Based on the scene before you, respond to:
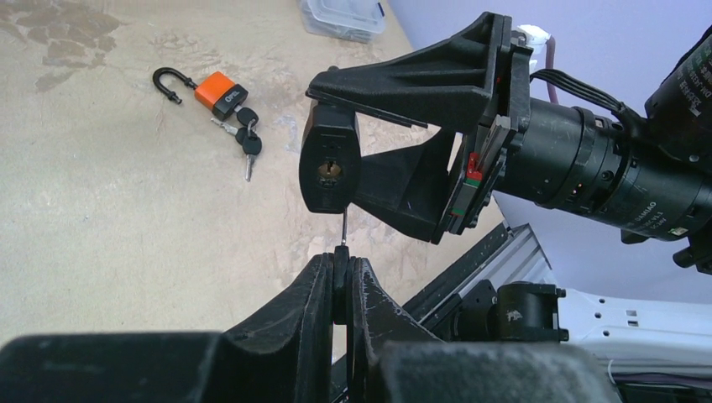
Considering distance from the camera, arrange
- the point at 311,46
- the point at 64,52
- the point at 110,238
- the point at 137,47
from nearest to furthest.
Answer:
1. the point at 110,238
2. the point at 64,52
3. the point at 137,47
4. the point at 311,46

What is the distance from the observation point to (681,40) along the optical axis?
0.465 m

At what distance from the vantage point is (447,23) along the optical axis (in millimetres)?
678

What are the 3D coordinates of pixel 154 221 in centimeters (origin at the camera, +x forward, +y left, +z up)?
(33.9, 19.7, -1.6)

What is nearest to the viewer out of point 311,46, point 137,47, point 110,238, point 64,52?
point 110,238

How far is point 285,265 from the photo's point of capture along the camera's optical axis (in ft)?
1.315

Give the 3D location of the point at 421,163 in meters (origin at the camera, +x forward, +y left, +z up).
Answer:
(0.234, -0.039, 0.027)

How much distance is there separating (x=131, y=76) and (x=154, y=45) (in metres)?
0.052

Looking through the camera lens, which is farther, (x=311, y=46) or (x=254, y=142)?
(x=311, y=46)

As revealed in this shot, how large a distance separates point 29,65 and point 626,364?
647 mm

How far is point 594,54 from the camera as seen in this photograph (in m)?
0.534

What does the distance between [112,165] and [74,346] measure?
0.369 meters

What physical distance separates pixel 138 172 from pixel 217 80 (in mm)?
136

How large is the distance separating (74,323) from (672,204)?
40.9 centimetres

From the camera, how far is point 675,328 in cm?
34.3

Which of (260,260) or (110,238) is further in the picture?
(260,260)

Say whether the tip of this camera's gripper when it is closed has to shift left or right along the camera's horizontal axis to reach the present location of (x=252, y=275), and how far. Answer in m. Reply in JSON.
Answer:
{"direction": "left", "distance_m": 0.106}

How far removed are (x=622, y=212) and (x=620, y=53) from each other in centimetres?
45.7

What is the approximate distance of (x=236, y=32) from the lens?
0.466 m

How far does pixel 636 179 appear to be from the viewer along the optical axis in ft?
0.587

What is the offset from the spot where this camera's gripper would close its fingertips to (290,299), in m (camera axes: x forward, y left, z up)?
(-0.054, 0.011, -0.001)

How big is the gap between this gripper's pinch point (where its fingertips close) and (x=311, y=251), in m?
0.283

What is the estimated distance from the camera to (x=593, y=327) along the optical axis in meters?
0.366

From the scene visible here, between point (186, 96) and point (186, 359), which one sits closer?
point (186, 359)

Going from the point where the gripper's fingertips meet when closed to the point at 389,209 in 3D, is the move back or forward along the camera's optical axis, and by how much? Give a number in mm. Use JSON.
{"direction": "forward", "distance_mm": 61}

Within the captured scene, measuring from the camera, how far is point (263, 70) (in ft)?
1.545

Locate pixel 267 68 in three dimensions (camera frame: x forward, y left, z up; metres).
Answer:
(0.476, 0.125, 0.180)
